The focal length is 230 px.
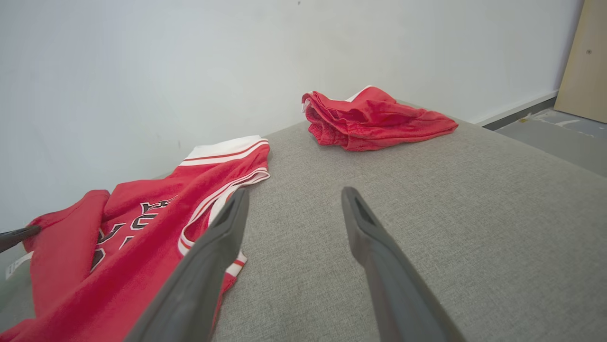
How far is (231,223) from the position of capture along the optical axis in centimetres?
8.7

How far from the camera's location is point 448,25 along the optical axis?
1.957ft

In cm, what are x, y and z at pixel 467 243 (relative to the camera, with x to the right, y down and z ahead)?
(12.4, 4.4, 17.4)

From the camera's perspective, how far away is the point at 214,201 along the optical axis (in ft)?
0.898

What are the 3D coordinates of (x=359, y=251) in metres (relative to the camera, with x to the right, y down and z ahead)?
(0.021, 0.024, 0.087)

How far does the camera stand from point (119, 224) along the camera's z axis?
286 millimetres

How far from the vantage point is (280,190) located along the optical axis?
0.273 metres

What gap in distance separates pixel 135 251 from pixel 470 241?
28.7 cm

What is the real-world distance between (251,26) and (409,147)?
442 millimetres

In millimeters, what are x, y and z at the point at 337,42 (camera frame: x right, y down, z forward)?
(79, -347, 556)

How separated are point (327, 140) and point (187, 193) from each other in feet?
0.610

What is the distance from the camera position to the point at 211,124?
57.1 cm

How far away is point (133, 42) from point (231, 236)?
1.921 ft

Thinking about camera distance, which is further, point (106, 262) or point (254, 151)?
point (254, 151)

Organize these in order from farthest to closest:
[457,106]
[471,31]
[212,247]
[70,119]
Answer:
[457,106] → [471,31] → [70,119] → [212,247]

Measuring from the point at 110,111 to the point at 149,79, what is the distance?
0.115 metres

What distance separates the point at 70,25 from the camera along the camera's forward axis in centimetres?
41.8

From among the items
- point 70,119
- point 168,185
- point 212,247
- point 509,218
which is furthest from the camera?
point 70,119

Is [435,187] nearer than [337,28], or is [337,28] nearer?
[435,187]

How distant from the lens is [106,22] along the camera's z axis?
1.415 ft

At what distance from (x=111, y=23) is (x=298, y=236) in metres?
0.571

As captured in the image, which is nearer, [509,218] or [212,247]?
[212,247]

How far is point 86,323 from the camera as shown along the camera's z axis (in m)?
0.175
